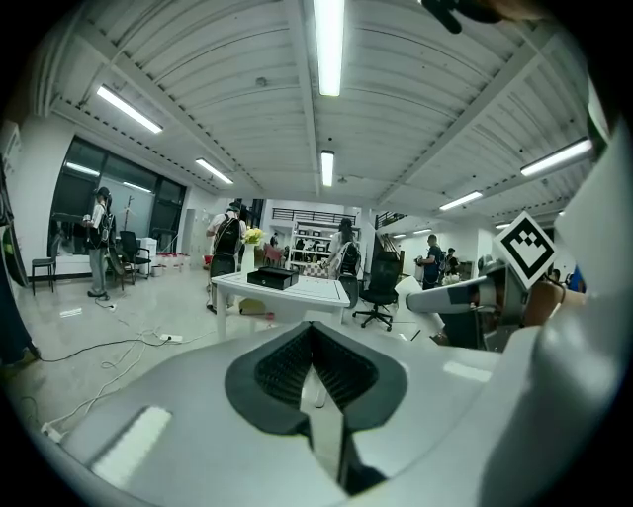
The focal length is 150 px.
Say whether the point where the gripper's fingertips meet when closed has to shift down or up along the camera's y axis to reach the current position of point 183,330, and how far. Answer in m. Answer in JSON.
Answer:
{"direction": "down", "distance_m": 0.830}

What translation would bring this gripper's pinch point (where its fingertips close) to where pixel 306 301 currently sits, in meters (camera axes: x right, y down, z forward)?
(-0.046, 0.199, 0.619)

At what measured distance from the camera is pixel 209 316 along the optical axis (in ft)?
5.593

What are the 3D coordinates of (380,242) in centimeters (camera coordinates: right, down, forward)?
(235.8, -33.7, 501.0)

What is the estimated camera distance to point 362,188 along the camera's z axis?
3871 mm

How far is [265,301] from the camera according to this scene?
2.500 feet

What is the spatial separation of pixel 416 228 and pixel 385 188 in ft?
7.045

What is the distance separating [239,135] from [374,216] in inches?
179.14

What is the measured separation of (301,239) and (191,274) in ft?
10.632

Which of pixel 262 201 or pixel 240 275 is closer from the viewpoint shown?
pixel 240 275

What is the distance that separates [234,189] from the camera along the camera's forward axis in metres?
4.650

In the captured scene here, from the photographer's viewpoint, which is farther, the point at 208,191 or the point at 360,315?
the point at 208,191

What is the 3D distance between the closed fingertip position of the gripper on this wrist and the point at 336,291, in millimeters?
856

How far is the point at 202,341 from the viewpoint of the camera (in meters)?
1.178

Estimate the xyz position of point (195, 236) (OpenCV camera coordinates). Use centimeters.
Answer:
(-357.3, -46.6, 380.3)

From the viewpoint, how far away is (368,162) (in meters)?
2.680

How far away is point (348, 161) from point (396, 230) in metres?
3.143

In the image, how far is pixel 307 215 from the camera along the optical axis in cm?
470.6

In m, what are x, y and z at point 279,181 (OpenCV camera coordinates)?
(-0.989, -2.019, 4.013)

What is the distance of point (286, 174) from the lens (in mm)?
3601

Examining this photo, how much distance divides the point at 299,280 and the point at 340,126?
2306mm

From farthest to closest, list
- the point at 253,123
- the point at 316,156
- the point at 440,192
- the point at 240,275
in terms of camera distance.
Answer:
1. the point at 440,192
2. the point at 316,156
3. the point at 253,123
4. the point at 240,275

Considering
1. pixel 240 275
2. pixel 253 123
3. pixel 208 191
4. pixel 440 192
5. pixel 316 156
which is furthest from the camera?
pixel 208 191

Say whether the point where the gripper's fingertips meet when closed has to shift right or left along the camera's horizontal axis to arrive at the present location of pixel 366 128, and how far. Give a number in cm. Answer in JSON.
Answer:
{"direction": "right", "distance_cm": 78.5}

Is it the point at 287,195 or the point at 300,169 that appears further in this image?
the point at 287,195

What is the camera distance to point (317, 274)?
2794 millimetres

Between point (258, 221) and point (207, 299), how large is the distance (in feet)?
11.676
